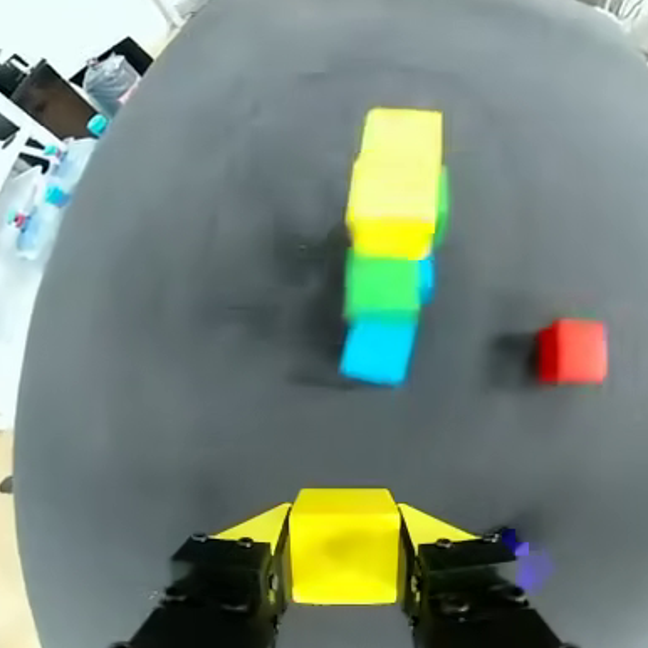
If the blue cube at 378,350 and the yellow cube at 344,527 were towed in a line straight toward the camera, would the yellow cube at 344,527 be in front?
Yes.
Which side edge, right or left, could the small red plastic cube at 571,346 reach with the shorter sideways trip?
Right.
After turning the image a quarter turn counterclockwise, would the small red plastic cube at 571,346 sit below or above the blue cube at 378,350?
Above.
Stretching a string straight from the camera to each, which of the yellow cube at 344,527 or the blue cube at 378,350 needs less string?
The yellow cube.
